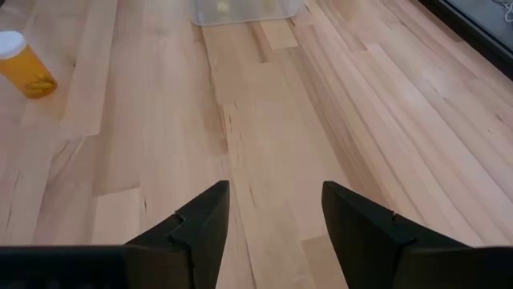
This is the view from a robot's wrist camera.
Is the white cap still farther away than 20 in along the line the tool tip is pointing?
No

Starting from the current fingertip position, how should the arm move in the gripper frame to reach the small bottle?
It needs 11.2 in to the left, 1.3 in up and 8.6 in forward.

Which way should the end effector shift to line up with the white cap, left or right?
Left, no doubt.

